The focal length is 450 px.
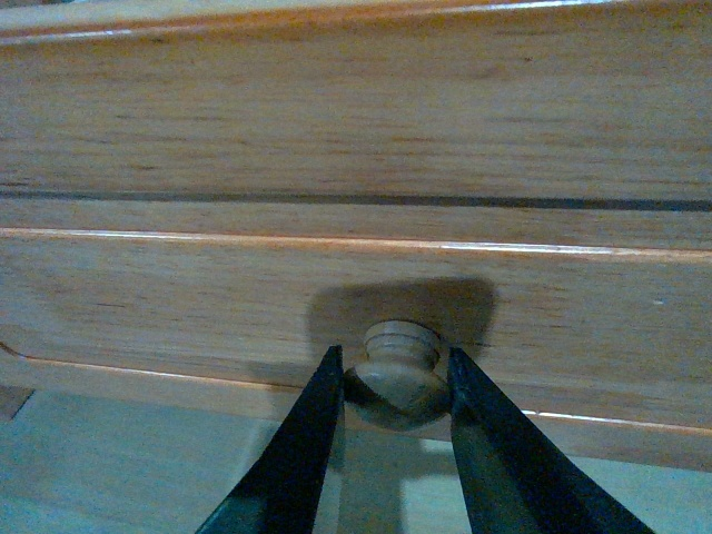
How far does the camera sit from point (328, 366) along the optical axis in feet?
0.272

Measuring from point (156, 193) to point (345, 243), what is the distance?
0.037 meters

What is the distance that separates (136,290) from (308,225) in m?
0.056

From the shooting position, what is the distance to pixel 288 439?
7.0 centimetres

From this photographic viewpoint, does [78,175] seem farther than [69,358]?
No

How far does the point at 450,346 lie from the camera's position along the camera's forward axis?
0.347ft

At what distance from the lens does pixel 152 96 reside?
6.7 cm

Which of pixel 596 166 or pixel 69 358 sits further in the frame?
pixel 69 358

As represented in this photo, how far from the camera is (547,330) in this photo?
0.096 m

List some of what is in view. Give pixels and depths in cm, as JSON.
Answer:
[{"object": "round wooden knob", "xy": [399, 382], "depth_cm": 8.7}]

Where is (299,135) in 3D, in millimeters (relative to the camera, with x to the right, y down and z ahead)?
(-9, -21, 68)

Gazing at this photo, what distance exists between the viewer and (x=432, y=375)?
0.088m

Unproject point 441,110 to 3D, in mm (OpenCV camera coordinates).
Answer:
(12, -23, 62)

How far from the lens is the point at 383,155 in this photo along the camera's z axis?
0.069 m

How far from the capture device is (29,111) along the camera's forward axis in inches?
2.83

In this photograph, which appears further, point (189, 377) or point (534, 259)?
point (189, 377)

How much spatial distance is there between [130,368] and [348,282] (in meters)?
0.106

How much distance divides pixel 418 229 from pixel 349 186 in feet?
0.051
